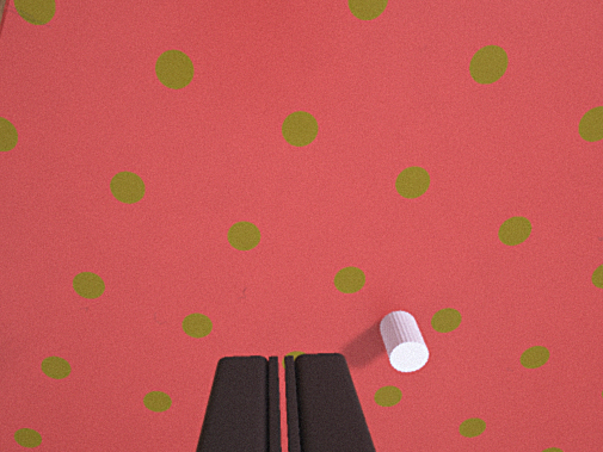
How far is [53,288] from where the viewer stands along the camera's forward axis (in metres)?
0.27

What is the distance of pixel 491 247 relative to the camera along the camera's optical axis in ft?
0.89

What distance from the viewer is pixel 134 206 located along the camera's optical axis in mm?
249

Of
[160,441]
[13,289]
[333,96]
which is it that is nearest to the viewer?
[333,96]

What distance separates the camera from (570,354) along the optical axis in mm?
306

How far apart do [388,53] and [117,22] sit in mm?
109

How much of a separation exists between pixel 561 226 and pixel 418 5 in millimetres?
127

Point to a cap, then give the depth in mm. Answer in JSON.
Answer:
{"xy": [404, 341], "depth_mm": 264}

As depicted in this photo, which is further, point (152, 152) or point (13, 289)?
point (13, 289)

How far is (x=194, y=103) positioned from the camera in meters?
0.23

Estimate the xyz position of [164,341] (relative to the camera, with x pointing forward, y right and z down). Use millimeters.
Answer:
(284, -72, 61)

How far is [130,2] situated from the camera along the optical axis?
211 mm

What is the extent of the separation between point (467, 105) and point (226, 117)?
0.10 metres

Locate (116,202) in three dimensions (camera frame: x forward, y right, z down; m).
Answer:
(0.248, -0.085, -0.011)

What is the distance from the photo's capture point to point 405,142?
0.804ft

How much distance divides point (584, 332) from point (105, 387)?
0.850 ft

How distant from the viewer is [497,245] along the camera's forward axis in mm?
272
